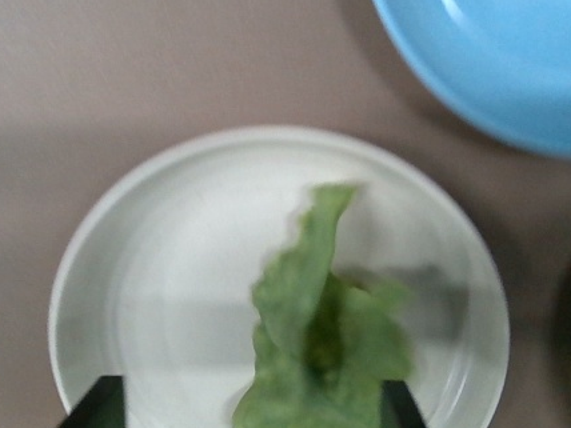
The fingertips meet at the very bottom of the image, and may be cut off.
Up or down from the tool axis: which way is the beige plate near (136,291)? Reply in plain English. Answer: It's up in the gripper's frame.
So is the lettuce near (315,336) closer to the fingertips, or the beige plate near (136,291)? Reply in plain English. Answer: Looks like the lettuce.
